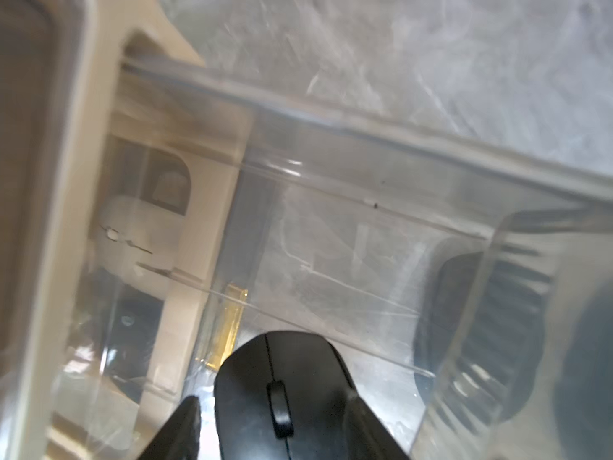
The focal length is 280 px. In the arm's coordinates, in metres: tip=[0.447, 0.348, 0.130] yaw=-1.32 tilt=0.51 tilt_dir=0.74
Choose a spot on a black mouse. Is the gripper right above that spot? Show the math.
Black mouse: pixel (324, 447)
Going straight down, the gripper lands at: (312, 322)
Offset right in the image ≈ 0.017 m
Offset up in the image ≈ -0.015 m
Image right, in the arm's axes = (cos(yaw), sin(yaw)) = (cos(-1.32), sin(-1.32)) = (0.248, -0.969)
Image up, in the arm's axes = (-sin(yaw), cos(yaw)) = (0.969, 0.248)
Move = offset right * image right + offset up * image up = 0.017 * (0.248, -0.969) + (-0.015) * (0.969, 0.248) = (-0.010, -0.020) m
Goal = tip + move = (0.447, 0.348) + (-0.010, -0.020) = (0.437, 0.328) m
Distance to move = sqrt((-0.010)^2 + (-0.020)^2) = 0.022 m
Lined up (within 0.02 m)? 0.022 >= 0.02, so no
